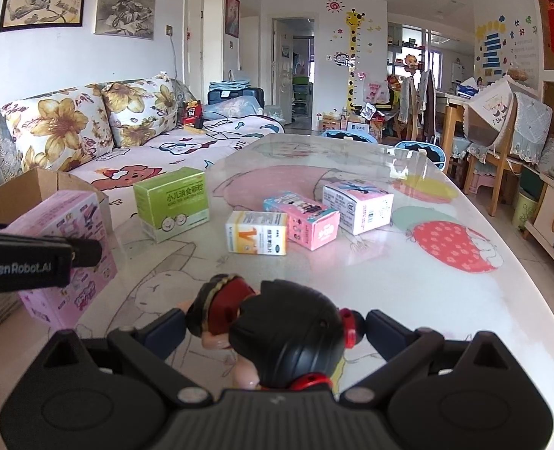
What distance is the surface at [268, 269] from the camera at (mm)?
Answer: 267 millimetres.
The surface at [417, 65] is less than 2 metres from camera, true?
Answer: No.
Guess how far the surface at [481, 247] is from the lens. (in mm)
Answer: 307 millimetres.
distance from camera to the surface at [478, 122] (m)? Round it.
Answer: 1.41 metres.
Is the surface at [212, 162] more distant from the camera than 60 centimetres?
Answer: Yes.
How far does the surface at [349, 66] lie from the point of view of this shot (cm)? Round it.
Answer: 346 centimetres.
